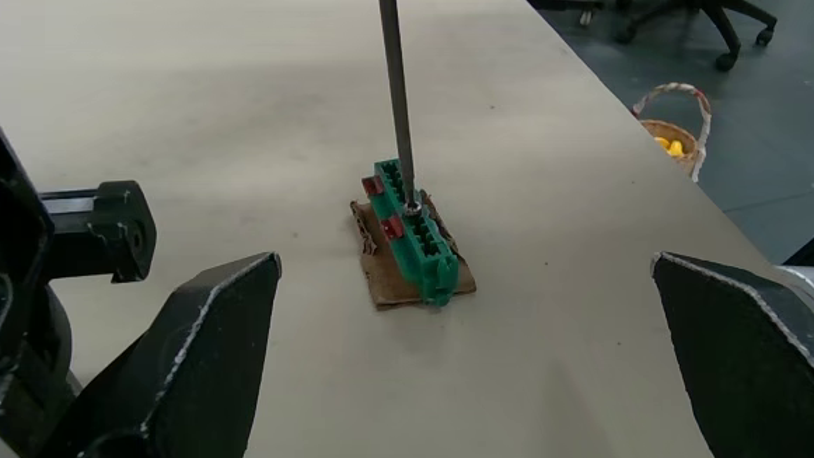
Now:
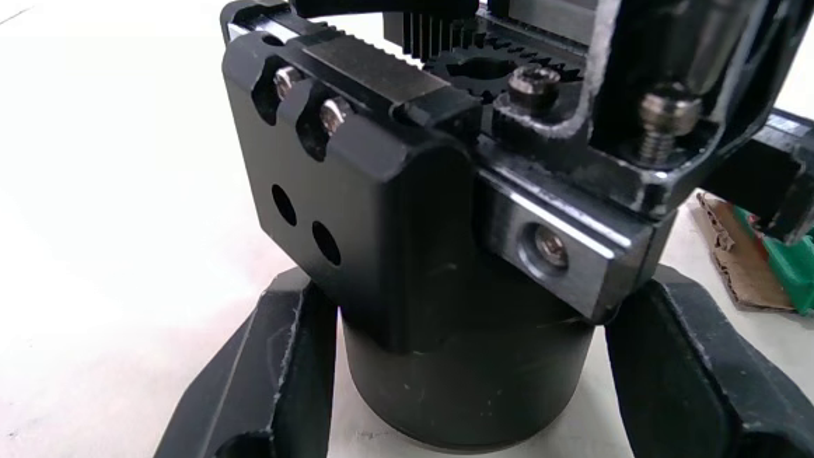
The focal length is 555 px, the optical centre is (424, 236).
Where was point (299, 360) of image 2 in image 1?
on the gripper
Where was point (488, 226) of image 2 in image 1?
out of view
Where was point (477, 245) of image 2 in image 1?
out of view
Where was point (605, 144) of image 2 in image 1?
out of view
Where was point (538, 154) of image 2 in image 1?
out of view
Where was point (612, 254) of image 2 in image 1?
moved
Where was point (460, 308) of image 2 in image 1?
out of view
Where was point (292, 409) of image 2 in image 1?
on the gripper
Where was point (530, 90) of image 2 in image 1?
out of view
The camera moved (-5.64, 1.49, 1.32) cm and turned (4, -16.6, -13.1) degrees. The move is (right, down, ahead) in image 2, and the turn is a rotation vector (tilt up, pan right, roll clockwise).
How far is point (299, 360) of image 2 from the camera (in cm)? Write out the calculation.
Match in image 1: it moves with the camera, so can't triangulate
Depth by eye: about 6.6 cm
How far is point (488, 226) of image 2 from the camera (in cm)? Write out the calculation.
Match in image 1: out of view, so can't triangulate
Depth by eye: about 6.1 cm
